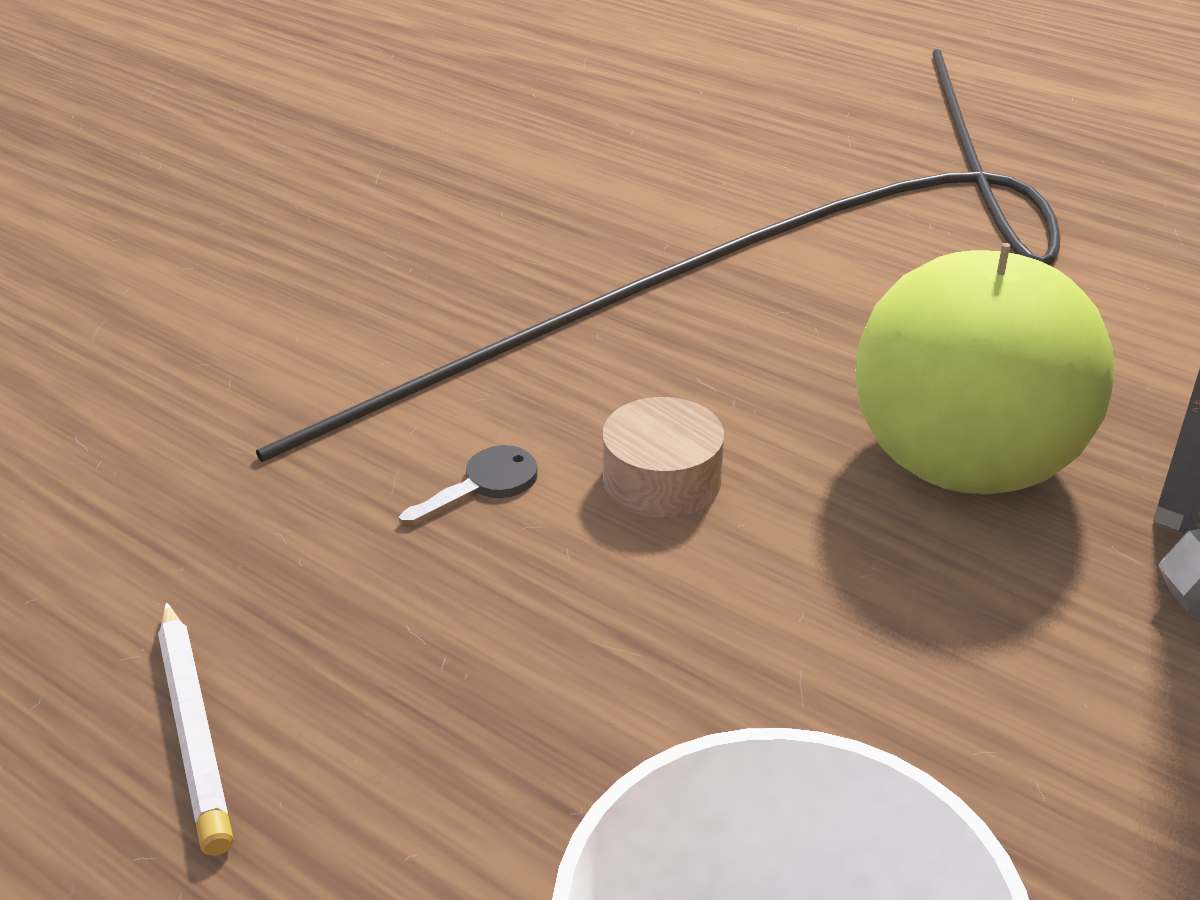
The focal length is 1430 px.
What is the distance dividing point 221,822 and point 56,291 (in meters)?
0.302

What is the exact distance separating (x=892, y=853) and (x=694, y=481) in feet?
0.617

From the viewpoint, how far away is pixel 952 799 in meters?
0.283

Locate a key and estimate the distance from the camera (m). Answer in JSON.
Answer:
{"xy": [483, 478], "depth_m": 0.486}

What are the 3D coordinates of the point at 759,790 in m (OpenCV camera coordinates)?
(0.034, 0.072, 0.302)

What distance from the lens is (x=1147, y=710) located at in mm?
407

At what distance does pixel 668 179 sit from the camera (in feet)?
2.174

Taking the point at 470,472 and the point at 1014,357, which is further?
the point at 470,472

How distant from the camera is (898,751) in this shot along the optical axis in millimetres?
396

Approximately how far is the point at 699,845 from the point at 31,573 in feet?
0.842

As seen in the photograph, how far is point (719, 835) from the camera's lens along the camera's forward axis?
0.307m

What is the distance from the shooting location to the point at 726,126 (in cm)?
70.6

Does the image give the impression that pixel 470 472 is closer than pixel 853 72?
Yes

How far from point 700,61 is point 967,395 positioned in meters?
0.389

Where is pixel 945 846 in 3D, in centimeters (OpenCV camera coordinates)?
(6.9, 7.9, 28.6)

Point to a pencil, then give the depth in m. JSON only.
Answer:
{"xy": [194, 737], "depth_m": 0.392}

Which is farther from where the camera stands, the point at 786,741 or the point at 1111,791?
the point at 1111,791

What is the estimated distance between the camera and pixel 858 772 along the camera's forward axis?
11.61 inches

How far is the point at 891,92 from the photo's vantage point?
73.5 cm
